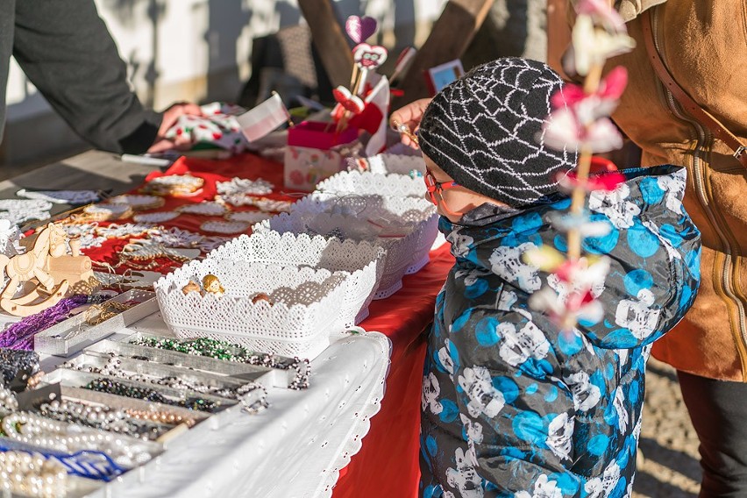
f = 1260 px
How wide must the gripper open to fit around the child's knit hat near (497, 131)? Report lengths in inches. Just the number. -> 7
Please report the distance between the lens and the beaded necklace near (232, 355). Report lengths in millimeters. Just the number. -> 1476
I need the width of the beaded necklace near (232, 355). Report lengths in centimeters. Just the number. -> 2
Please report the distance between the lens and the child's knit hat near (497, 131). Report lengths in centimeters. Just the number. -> 140
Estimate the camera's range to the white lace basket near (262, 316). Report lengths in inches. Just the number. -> 58
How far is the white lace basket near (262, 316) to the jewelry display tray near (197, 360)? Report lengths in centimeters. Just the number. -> 9
